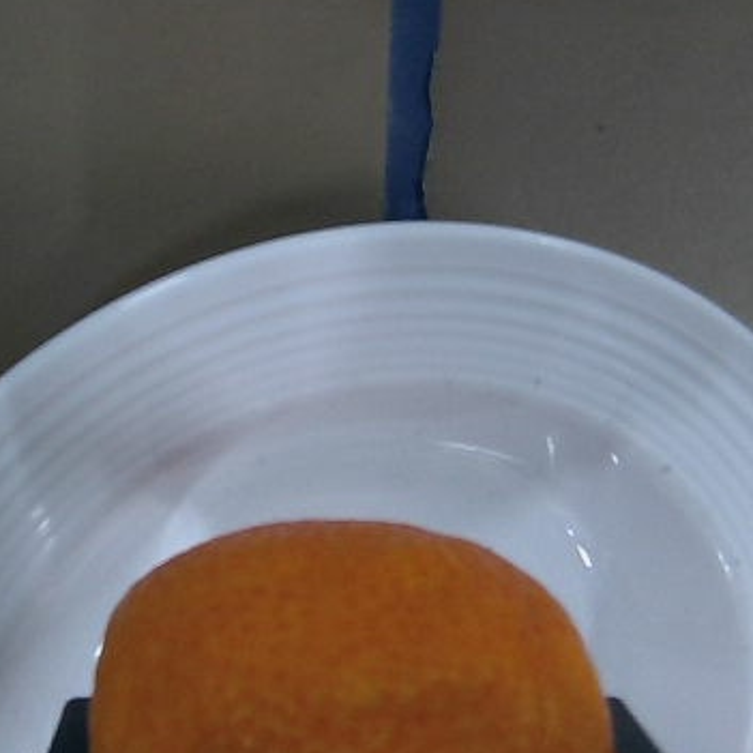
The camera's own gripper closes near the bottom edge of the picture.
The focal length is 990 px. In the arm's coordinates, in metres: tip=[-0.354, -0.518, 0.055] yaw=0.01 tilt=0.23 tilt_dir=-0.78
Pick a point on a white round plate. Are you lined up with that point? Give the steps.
White round plate: pixel (524, 393)
Where the gripper would land: (276, 586)
Gap right in the picture: about 0.044 m
Gap up in the picture: about 0.047 m
Picture right, in the arm's axes = (cos(yaw), sin(yaw)) = (cos(0.01), sin(0.01)) = (1.000, 0.010)
Picture up, in the arm's axes = (-sin(yaw), cos(yaw)) = (-0.010, 1.000)
Move = gap right * picture right + gap up * picture up = 0.044 * (1.000, 0.010) + 0.047 * (-0.010, 1.000) = (0.044, 0.047) m
Target = tip + move = (-0.354, -0.518) + (0.044, 0.047) = (-0.310, -0.471) m
Distance to move = sqrt(0.044^2 + 0.047^2) = 0.064 m
Lined up (within 0.02 m)? 0.064 >= 0.02, so no
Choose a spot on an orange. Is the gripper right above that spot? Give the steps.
Orange: pixel (348, 711)
Where the gripper would land: (276, 586)
Gap right in the picture: about -0.007 m (as if seen from straight overhead; perspective puts the point's pixel right of the landing spot)
Gap up in the picture: about 0.027 m (as if seen from straight overhead; perspective puts the point's pixel below the landing spot)
Picture right, in the arm's axes = (cos(yaw), sin(yaw)) = (cos(0.01), sin(0.01)) = (1.000, 0.010)
Picture up, in the arm's axes = (-sin(yaw), cos(yaw)) = (-0.010, 1.000)
Move = gap right * picture right + gap up * picture up = -0.007 * (1.000, 0.010) + 0.027 * (-0.010, 1.000) = (-0.007, 0.027) m
Target = tip + move = (-0.354, -0.518) + (-0.007, 0.027) = (-0.361, -0.491) m
Distance to move = sqrt((-0.007)^2 + 0.027^2) = 0.028 m
Lined up (within 0.02 m)? 0.028 >= 0.02, so no
